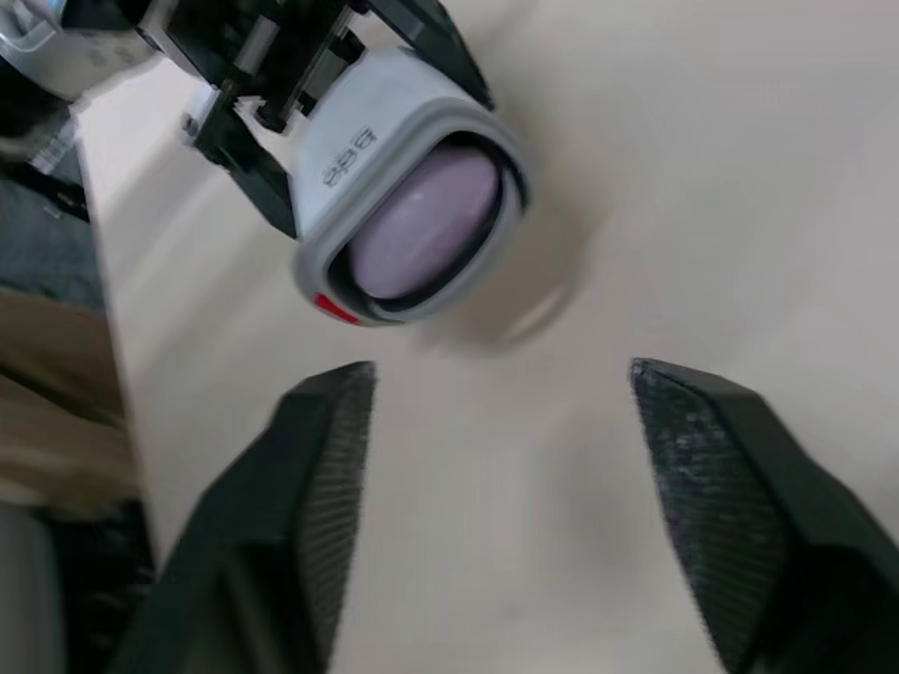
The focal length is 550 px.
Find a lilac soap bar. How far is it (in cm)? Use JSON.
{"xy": [424, 226], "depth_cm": 13.5}
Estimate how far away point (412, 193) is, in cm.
13.4
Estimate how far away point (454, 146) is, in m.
0.14
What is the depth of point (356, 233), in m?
0.14
